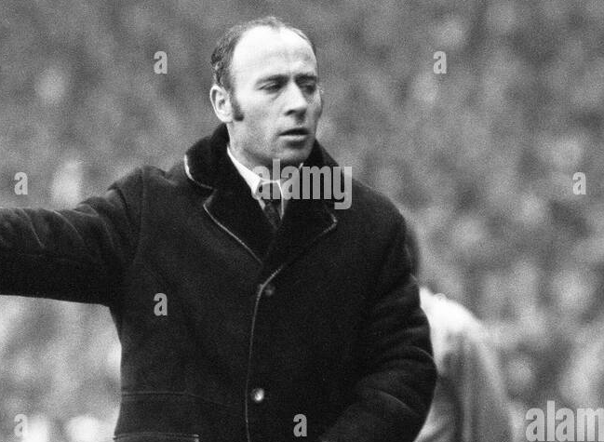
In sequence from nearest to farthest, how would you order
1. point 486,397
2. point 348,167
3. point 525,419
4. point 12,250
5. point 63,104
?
point 12,250, point 486,397, point 525,419, point 348,167, point 63,104

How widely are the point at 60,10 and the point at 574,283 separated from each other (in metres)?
11.3

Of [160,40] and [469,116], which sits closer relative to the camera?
[469,116]

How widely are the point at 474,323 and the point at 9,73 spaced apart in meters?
19.2

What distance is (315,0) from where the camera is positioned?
99.8 ft

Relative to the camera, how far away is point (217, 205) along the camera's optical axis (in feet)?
25.6

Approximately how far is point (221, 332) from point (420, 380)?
473 mm

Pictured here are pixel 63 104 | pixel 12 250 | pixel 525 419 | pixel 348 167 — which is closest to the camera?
pixel 12 250

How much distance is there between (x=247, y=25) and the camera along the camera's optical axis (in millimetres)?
7911

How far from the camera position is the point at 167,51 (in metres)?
30.8

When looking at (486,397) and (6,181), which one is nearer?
(486,397)

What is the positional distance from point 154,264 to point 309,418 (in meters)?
0.44

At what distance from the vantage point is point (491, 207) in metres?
23.9

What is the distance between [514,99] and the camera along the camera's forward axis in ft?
87.4

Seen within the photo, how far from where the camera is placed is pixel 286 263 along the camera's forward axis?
25.4 feet

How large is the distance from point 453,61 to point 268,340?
67.0 ft

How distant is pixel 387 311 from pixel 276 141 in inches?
17.3

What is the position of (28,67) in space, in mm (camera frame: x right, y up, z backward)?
(-2170, 1218, -30564)

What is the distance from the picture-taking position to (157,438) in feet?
24.8

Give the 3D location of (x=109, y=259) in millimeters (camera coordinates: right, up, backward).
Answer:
(-383, -76, -7660)

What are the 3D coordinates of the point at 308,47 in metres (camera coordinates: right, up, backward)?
(0.01, 0.35, -7.81)

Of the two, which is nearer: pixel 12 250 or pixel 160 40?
pixel 12 250

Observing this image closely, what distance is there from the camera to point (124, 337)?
7.74 metres
